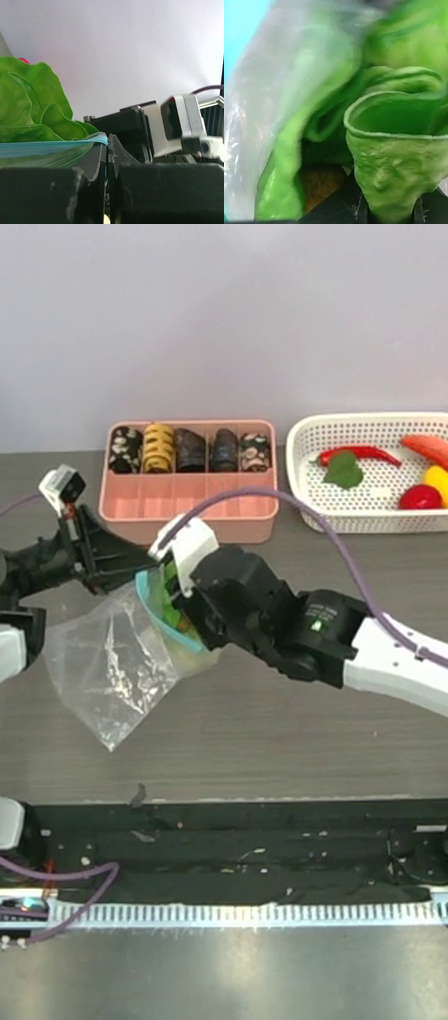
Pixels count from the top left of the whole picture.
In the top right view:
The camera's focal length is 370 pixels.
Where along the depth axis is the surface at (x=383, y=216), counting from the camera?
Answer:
Close to 10.3 centimeters.
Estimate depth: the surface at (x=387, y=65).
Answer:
The depth is 11.7 centimeters.
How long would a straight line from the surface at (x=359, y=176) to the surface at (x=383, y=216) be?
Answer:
Somewhere around 1.3 centimeters.
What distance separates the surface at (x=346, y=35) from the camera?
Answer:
Roughly 11.5 centimeters from the viewpoint.
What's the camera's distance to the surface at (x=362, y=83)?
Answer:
Its depth is about 11.8 centimeters.
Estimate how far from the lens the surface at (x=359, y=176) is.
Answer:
Approximately 10.3 centimeters.
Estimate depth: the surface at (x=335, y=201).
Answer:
Approximately 9.8 centimeters.
